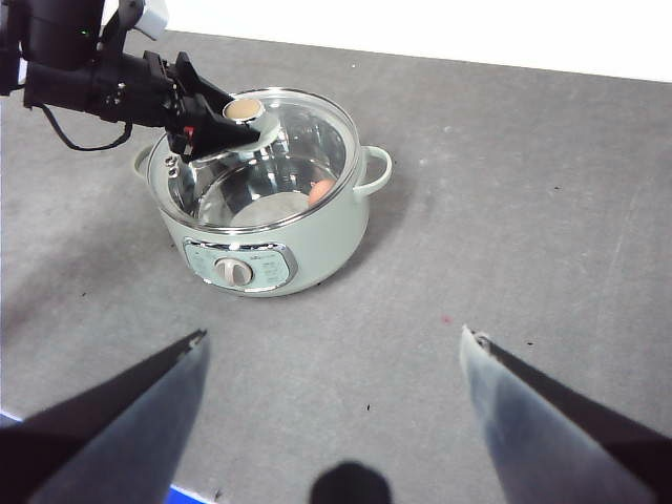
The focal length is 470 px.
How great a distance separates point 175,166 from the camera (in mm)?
547

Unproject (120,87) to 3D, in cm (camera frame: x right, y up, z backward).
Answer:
(-19.2, 14.0, -40.8)

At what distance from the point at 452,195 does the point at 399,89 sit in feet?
0.854

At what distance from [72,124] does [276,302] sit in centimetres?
54.3

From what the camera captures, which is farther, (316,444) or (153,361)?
(316,444)

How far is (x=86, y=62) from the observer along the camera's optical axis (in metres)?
0.391

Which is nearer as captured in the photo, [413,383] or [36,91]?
[36,91]

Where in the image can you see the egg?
(322, 189)

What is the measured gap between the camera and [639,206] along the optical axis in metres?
0.604

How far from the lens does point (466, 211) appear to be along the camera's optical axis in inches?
24.66

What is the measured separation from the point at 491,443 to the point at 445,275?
1.519 feet

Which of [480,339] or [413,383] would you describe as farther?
[413,383]

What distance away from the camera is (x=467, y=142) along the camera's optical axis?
70.9 cm

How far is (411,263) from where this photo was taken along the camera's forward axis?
58.4 cm

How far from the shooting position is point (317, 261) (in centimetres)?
52.2

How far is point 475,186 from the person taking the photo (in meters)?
0.653

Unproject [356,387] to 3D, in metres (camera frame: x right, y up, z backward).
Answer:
(0.012, -0.143, -0.493)

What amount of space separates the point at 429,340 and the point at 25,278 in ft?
1.713
